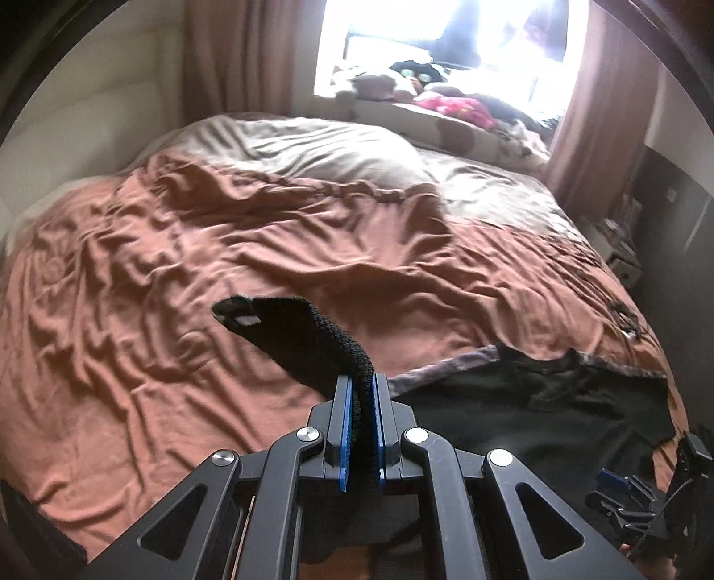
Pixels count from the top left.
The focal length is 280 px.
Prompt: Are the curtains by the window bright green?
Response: No, the curtains are a dusty pinkish brown.

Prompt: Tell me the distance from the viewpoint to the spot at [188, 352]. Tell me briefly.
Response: The depth is 29.1cm.

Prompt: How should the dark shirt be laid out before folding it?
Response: Spread it flat and smooth out wrinkles.

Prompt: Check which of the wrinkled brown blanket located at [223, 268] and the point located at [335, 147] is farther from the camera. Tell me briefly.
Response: Looks like the point located at [335, 147].

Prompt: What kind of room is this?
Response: It looks like a bedroom, with a large bed near a bright window.

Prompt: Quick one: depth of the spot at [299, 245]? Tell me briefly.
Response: Roughly 44.4cm from the viewpoint.

